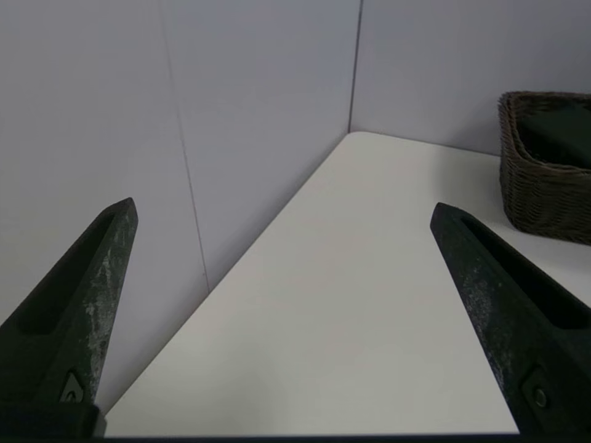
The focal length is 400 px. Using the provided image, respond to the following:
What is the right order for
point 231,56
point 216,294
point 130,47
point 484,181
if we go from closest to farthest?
point 130,47 → point 231,56 → point 216,294 → point 484,181

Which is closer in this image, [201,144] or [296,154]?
[201,144]

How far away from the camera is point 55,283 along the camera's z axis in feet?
0.264

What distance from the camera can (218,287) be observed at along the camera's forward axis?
0.401 m

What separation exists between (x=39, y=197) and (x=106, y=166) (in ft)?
0.158

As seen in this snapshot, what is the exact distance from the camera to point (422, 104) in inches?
24.46

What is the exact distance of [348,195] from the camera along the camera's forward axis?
53.7 centimetres

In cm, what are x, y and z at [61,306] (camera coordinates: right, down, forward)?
(-4.8, 1.7, 7.6)

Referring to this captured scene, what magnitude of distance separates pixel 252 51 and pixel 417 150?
365mm

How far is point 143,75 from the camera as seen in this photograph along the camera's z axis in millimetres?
253

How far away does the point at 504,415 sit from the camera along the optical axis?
0.997 feet

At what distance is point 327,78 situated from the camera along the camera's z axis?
0.542 m

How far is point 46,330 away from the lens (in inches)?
2.78

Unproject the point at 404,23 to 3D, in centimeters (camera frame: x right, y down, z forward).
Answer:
(15.0, -27.6, 56.8)

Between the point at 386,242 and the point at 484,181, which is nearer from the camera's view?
the point at 386,242

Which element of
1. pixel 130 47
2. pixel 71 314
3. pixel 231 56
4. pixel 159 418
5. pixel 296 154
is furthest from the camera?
pixel 296 154

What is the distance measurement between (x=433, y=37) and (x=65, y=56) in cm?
50.4

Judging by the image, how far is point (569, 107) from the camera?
508 mm

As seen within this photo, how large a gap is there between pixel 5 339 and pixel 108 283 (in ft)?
0.091

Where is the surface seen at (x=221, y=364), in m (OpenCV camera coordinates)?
(-0.063, 0.121, 0.331)

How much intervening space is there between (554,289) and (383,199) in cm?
45.0

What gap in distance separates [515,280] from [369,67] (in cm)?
58.9

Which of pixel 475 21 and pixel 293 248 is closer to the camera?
pixel 293 248
